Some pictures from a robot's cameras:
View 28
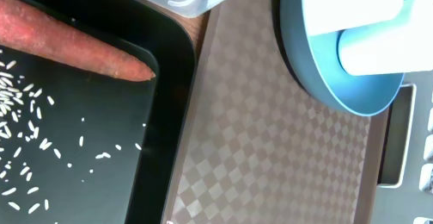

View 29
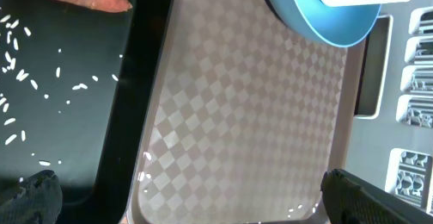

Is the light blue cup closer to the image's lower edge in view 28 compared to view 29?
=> yes
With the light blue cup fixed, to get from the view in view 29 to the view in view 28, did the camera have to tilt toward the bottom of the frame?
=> no
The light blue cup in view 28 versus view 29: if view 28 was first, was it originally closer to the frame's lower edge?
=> yes
